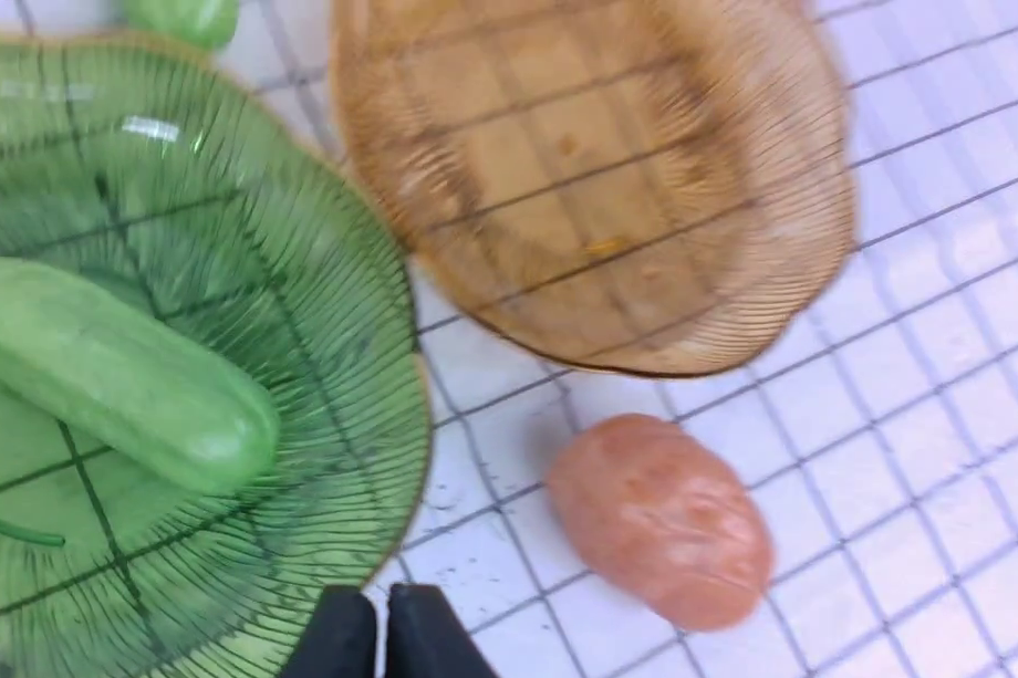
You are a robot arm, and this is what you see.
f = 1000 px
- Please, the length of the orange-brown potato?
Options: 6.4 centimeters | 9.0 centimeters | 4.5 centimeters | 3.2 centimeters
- 9.0 centimeters
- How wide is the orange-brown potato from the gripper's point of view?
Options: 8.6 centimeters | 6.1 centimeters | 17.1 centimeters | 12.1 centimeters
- 6.1 centimeters
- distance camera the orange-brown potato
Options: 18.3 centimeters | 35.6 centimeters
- 35.6 centimeters
